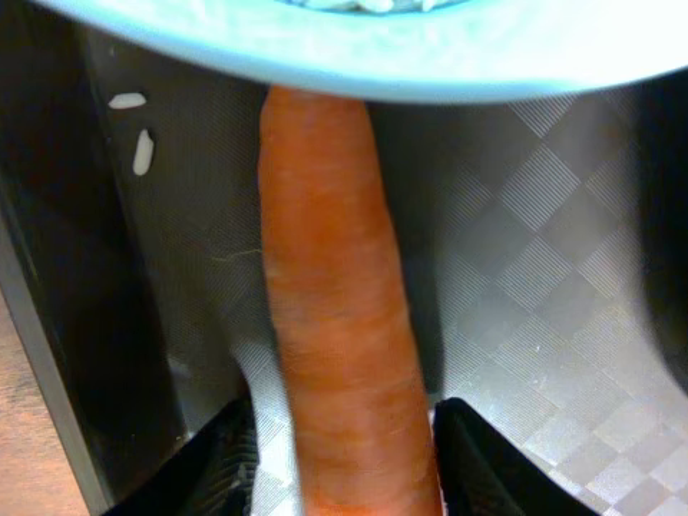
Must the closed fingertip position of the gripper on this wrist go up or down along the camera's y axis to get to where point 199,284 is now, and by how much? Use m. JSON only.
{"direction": "up", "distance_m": 0.029}

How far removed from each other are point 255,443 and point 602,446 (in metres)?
0.082

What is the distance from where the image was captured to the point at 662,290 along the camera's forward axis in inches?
3.82

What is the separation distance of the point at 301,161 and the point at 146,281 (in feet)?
0.121

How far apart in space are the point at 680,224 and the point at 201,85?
0.307 ft

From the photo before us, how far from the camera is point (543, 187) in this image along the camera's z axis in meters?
0.085

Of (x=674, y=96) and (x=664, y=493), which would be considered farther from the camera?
(x=664, y=493)

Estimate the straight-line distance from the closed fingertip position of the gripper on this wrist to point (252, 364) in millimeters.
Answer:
22

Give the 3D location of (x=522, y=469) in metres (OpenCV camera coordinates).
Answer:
(0.025, 0.029, 0.064)

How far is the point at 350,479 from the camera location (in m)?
0.078

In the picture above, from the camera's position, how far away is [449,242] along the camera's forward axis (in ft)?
0.284

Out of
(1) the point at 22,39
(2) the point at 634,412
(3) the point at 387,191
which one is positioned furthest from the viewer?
(2) the point at 634,412

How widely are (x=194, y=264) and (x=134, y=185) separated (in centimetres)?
1.6

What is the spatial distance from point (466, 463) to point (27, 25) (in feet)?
0.296

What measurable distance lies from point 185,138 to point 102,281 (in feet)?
0.087

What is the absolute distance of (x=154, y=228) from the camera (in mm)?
79

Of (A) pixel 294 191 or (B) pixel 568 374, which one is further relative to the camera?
(B) pixel 568 374

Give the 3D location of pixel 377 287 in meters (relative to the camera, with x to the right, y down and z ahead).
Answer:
(0.005, 0.005, 0.073)

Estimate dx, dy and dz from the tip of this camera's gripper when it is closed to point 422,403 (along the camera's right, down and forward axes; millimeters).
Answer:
(15, -8, -12)

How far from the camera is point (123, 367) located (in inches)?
3.13

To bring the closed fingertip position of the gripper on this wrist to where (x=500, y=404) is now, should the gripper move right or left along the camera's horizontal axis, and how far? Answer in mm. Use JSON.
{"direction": "right", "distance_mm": 35}

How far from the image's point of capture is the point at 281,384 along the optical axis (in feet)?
0.305

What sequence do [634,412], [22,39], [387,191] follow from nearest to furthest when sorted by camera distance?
[22,39], [387,191], [634,412]

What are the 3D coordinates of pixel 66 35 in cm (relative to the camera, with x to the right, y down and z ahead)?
(-4.0, -3.2, 6.6)

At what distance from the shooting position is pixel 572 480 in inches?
4.48

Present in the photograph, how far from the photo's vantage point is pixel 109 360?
0.251ft
